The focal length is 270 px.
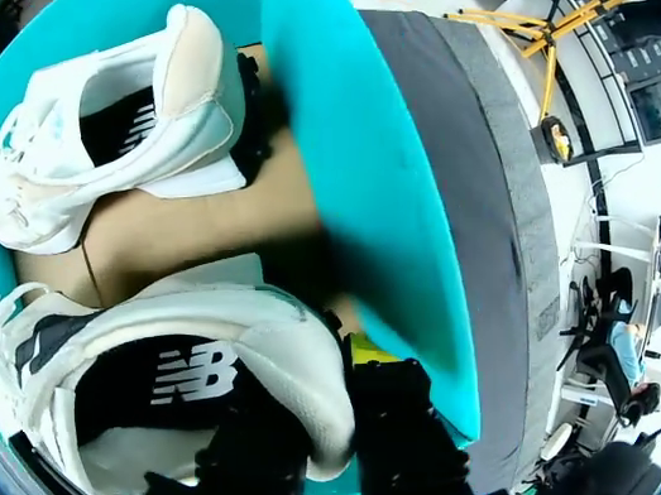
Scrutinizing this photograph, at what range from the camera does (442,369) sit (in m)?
0.094

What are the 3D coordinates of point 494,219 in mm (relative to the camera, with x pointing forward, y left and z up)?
(241, -173, 29)

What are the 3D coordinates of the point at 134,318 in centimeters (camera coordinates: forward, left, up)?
(7.4, 7.0, -2.6)

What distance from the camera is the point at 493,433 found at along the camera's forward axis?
269 millimetres

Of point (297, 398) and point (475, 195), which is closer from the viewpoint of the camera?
point (297, 398)

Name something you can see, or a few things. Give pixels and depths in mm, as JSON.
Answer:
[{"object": "box wall", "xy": [354, 179], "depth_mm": 113}]

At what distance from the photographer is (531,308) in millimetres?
263

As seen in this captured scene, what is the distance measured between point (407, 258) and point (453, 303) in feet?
0.082

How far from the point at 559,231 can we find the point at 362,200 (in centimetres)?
193.2

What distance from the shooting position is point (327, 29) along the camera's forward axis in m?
0.075

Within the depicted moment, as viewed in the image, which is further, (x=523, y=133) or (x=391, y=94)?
(x=523, y=133)

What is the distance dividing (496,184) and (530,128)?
1608 mm

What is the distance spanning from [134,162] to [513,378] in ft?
1.433

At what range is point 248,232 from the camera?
0.616ft

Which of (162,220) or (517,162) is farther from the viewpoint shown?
(517,162)

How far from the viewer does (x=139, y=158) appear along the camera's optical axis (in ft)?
0.299

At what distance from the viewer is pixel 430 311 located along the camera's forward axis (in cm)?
9.0

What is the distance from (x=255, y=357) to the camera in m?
0.069
